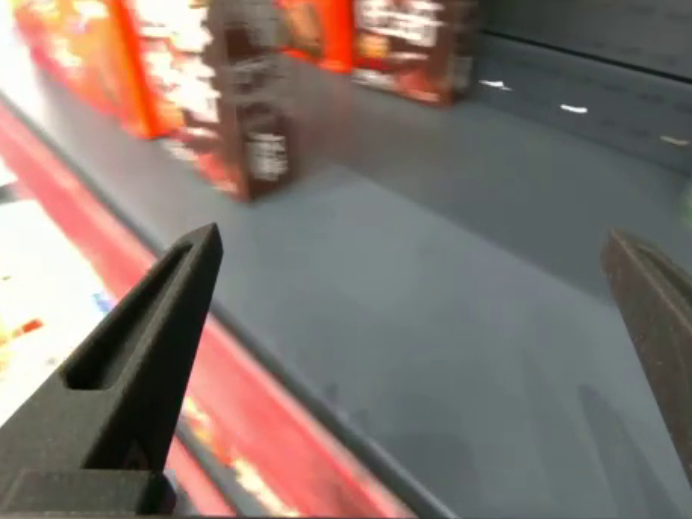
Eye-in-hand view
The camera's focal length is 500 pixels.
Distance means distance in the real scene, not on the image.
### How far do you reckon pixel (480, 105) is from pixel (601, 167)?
approx 5.0 in

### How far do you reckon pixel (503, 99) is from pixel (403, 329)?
approx 11.5 in

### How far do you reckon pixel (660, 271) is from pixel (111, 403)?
approx 4.2 in

